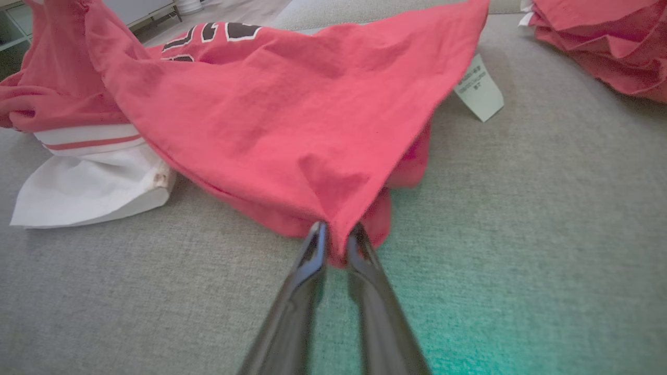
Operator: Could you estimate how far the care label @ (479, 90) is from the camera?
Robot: Looks like 0.149 m.
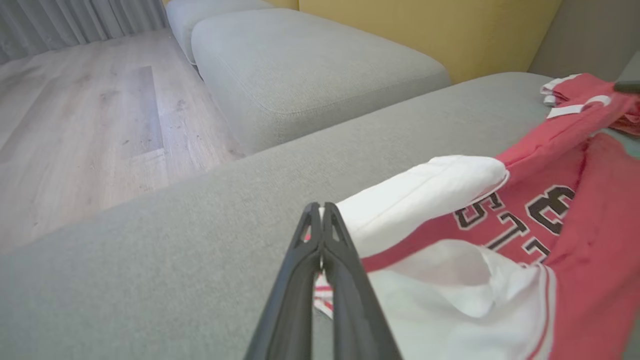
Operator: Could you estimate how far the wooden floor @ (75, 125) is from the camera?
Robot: Looks like 1.154 m.
